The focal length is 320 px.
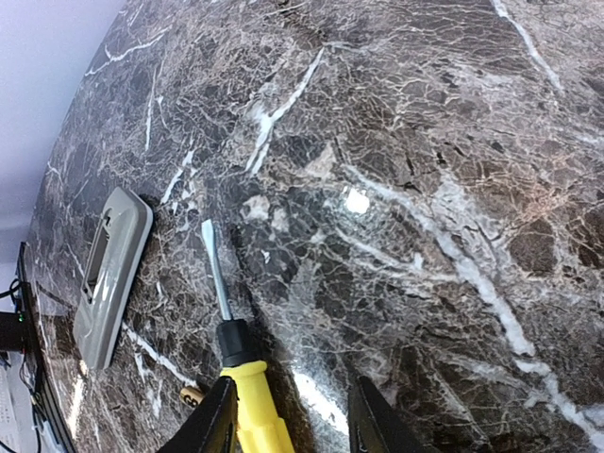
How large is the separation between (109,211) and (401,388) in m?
0.193

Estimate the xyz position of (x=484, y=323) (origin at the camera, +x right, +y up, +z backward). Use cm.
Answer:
(5.9, -3.0, -8.5)

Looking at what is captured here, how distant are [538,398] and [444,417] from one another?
0.032 m

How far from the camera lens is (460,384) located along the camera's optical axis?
0.278ft

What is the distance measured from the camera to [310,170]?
0.131 meters

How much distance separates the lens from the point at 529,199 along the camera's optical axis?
0.083 meters

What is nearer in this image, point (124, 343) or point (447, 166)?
point (447, 166)

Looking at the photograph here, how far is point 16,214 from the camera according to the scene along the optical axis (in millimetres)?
457

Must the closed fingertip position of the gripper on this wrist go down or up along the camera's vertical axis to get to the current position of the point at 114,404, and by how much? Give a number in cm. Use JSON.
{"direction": "down", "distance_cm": 8.1}

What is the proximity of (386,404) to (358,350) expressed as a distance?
0.108 ft

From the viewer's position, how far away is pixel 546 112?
8.1cm

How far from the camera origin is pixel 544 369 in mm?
71

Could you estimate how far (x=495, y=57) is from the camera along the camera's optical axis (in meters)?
0.093

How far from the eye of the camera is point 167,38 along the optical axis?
24.3cm

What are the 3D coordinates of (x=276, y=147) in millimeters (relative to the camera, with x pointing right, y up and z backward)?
(-7, 36, -144)

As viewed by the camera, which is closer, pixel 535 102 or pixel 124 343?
pixel 535 102

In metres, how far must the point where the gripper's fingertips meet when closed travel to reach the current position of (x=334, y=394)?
0.023

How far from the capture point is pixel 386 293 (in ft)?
0.344

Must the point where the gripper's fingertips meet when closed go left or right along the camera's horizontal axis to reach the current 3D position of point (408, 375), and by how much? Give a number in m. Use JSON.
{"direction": "right", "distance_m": 0.038}

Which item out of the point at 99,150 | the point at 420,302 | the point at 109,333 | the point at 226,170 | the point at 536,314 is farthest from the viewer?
the point at 99,150

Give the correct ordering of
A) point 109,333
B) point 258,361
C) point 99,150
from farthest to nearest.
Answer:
point 99,150
point 109,333
point 258,361

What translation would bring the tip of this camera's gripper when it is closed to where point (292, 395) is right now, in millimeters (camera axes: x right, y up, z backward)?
(-1, -15, -23)

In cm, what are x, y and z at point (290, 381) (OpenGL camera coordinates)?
(-0.1, -6.1, -11.9)

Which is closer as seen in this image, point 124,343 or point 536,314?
point 536,314

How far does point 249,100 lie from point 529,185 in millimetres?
136

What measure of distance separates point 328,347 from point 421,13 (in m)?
0.144
